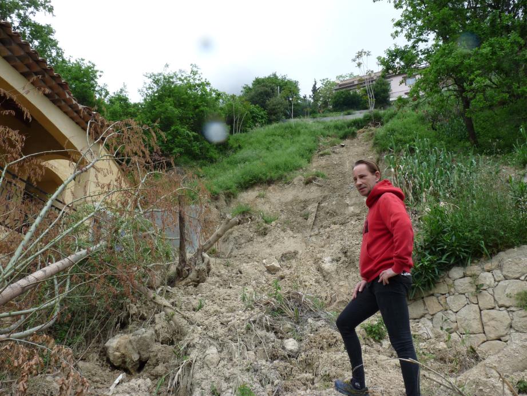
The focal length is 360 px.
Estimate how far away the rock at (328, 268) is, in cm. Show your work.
Endpoints: (327, 256), (327, 278)
Actual span ≈ 37.6 cm
Apparent span = 278 - 256 = 22 px
Depth = focal length · actual span / apparent span = 360 · 37.6 / 22 = 615.3 cm
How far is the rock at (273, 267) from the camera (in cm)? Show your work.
Endpoints: (264, 266), (280, 266)
Actual span ≈ 28.6 cm
Apparent span = 280 - 264 = 16 px
Depth = focal length · actual span / apparent span = 360 · 28.6 / 16 = 643.5 cm
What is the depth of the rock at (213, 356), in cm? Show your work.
Endpoints: (212, 345), (212, 367)
Actual span ≈ 21.5 cm
Apparent span = 367 - 345 = 22 px
Depth = focal length · actual span / apparent span = 360 · 21.5 / 22 = 351.8 cm
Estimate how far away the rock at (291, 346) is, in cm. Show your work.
Endpoints: (291, 338), (291, 355)
Actual span ≈ 17.8 cm
Apparent span = 355 - 338 = 17 px
Depth = focal length · actual span / apparent span = 360 · 17.8 / 17 = 376.9 cm
